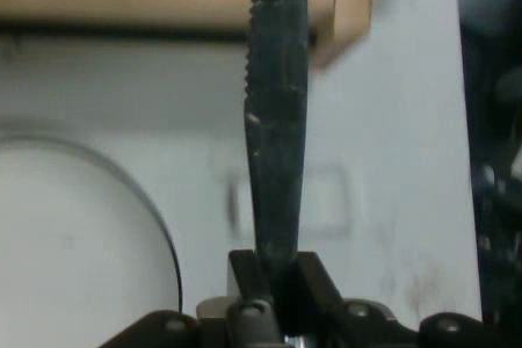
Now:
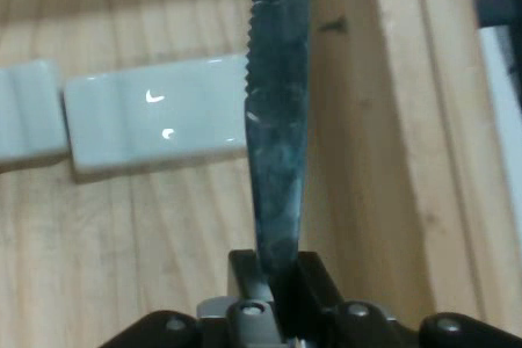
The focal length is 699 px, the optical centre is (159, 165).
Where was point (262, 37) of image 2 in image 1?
moved
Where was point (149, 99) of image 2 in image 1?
out of view
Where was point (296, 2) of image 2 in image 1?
moved
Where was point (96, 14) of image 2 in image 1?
out of view
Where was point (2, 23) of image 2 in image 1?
out of view
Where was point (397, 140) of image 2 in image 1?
out of view
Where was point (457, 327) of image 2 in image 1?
on the gripper
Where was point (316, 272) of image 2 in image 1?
on the gripper
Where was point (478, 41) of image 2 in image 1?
out of view
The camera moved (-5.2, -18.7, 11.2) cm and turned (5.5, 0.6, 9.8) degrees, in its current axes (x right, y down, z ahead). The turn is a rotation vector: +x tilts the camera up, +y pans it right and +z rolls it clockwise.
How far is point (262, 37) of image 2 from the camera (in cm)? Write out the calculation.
In image 1: it moved, so can't triangulate
Depth ≈ 16.7 cm
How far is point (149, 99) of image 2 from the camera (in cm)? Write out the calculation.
In image 1: out of view, so can't triangulate
Depth ≈ 32.9 cm
